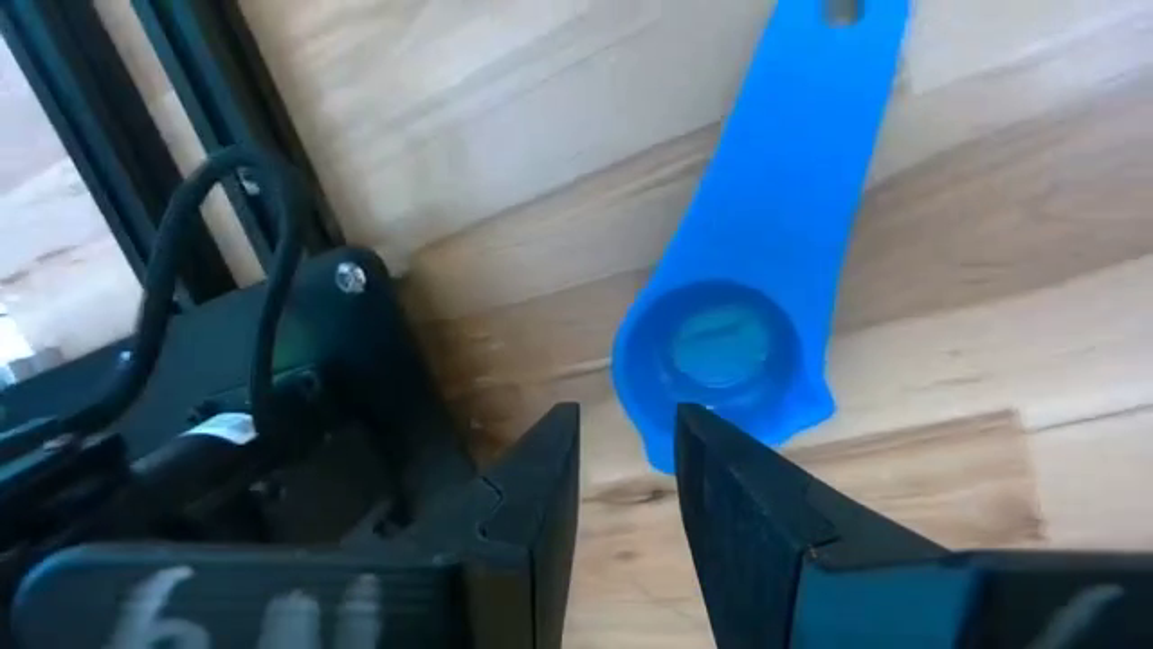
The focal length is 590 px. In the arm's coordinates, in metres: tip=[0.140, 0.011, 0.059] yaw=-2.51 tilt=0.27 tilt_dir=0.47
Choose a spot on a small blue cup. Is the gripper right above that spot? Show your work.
Small blue cup: pixel (730, 352)
Spot straight below the gripper: (670, 344)
Offset right in the picture ≈ 0.015 m
Offset up in the picture ≈ -0.001 m
Picture right, in the arm's axes = (cos(yaw), sin(yaw)) = (cos(-2.51), sin(-2.51)) = (-0.807, -0.590)
Picture up, in the arm's axes = (-sin(yaw), cos(yaw)) = (0.590, -0.807)
Move = offset right × picture right + offset up × picture up = 0.015 × (-0.807, -0.590) + (-0.001) × (0.590, -0.807) = (-0.013, -0.008) m
Target = tip + move = (0.140, 0.011) + (-0.013, -0.008) = (0.127, 0.003) m
Length of the move = √((-0.013)² + (-0.008)²) = 0.015 m
Lined up (within 0.02 m)? 0.015 < 0.02, so yes
